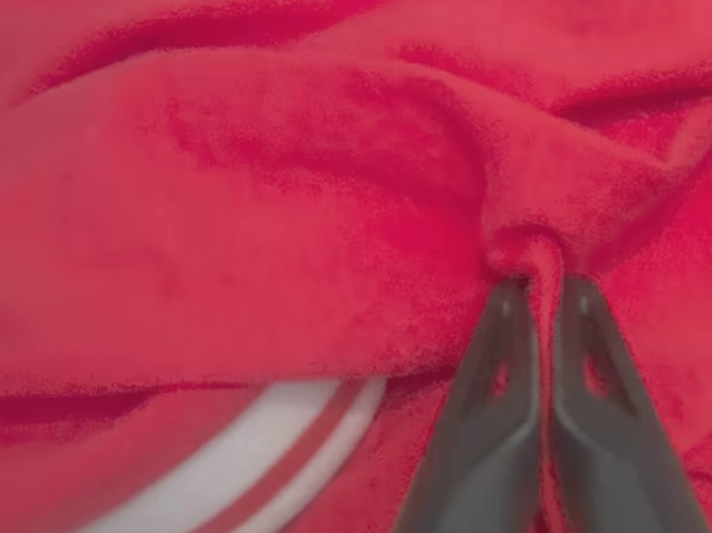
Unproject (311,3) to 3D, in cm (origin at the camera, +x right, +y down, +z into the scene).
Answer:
(-0.7, -4.2, 12.7)

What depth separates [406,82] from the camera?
0.335 feet

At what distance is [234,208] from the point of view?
0.350 feet

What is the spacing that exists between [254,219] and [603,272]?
0.046 metres

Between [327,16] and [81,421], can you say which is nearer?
[81,421]

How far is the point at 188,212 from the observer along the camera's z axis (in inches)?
4.20

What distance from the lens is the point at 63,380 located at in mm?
97

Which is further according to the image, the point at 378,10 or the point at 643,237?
the point at 378,10

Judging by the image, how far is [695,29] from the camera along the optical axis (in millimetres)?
100

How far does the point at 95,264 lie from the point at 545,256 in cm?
5.4

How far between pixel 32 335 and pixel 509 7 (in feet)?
0.246

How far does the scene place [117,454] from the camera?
0.101 m

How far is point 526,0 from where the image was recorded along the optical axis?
11.3cm

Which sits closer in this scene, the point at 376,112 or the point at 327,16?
the point at 376,112

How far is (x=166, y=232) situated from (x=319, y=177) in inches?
0.78

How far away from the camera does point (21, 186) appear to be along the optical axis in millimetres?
112

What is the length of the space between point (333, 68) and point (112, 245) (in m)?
0.035

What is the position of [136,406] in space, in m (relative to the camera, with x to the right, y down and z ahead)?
(-0.024, 0.016, 0.099)

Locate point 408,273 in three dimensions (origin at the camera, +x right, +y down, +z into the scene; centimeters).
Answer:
(0.7, 0.1, 10.1)

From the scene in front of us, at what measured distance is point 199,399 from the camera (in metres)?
0.098

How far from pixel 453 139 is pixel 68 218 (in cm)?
4.9
